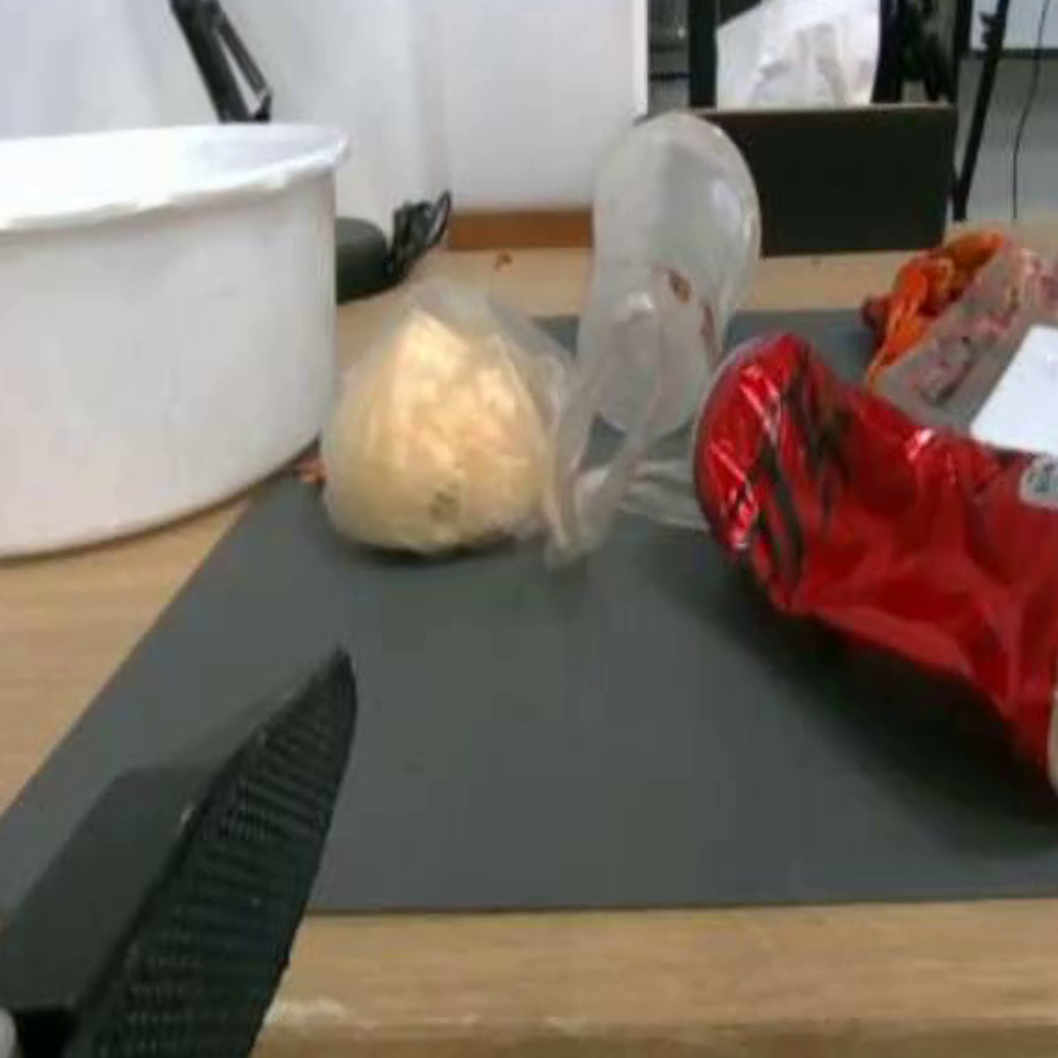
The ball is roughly 0.078 meters across.
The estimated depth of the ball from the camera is 0.300 meters.
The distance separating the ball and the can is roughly 0.162 meters.
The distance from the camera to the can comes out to 0.230 meters.
